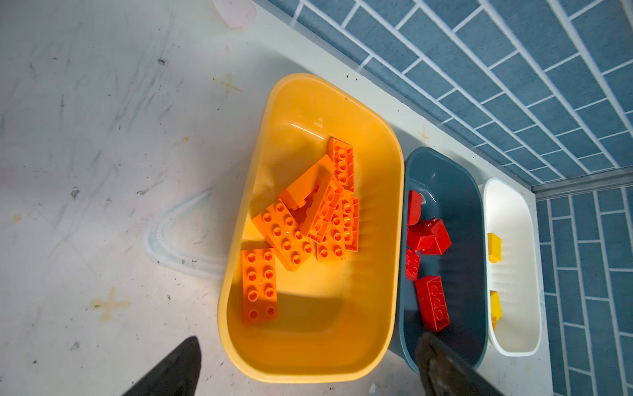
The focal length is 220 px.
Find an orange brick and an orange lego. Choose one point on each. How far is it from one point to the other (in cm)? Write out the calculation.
Orange brick: pixel (293, 195), depth ≈ 22.0 cm
Orange lego: pixel (258, 277), depth ≈ 21.4 cm
Gap in the image plane ≈ 8.0 cm
Depth gap = 22.0 - 21.4 = 0.6 cm
Straight-line distance = √(gap in the image plane² + depth gap²) = √(8.0² + 0.6²) = 8.0 cm
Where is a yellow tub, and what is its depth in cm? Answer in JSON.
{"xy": [328, 336], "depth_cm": 24.2}
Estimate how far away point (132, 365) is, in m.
0.172
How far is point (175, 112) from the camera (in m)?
0.212
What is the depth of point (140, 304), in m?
0.180
